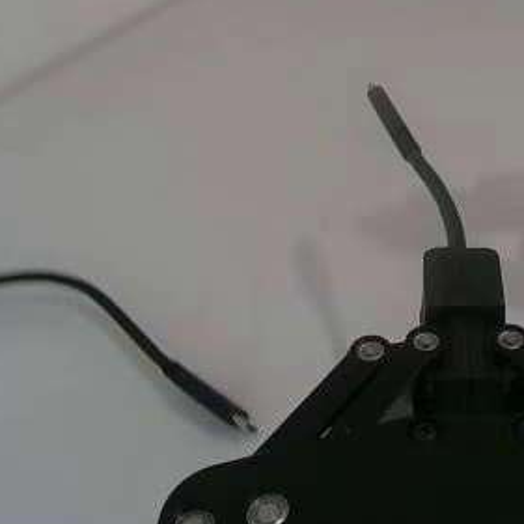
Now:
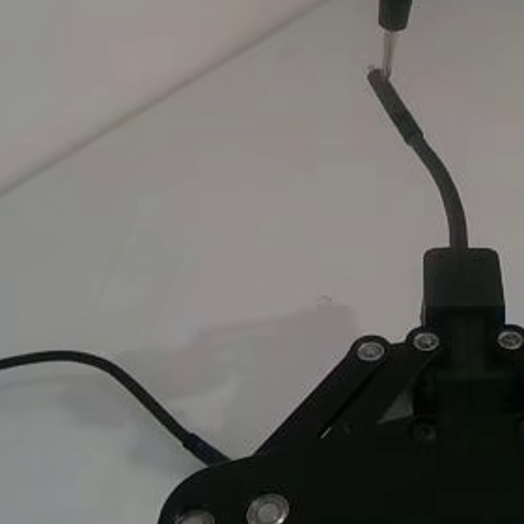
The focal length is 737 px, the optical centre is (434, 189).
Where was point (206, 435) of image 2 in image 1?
[189, 363]
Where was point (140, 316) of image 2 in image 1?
[130, 236]
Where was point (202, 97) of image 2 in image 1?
[206, 13]
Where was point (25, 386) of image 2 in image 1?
[4, 307]
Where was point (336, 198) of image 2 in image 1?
[343, 117]
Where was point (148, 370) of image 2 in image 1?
[135, 292]
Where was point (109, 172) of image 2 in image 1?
[104, 88]
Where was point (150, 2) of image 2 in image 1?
out of view
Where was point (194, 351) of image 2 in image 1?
[185, 274]
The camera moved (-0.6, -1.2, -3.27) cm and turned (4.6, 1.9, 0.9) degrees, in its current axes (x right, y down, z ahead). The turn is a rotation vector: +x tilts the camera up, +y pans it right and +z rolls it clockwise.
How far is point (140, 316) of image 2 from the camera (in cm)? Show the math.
Same point in image 1: (130, 236)
Lens distortion: small
Without the rotation = (130, 236) rotated by (-4.6, -1.9, -0.9) degrees = (99, 302)
Disparity in x = 99 - 140 = -41 px
Pixels from centre = 99 - 434 = -335 px
Depth = (focal length · move right - pixels from centre · move ahead) / disparity = (737 · (-0.6) - (-335) · (-3.27)) / (-41) = (-442.2 - 1095.45) / (-41) = -1537.65 / (-41) = 37.5 cm
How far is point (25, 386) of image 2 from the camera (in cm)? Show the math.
Same point in image 1: (4, 307)
Lens distortion: too large to triangulate
Depth ≈ 33.4 cm
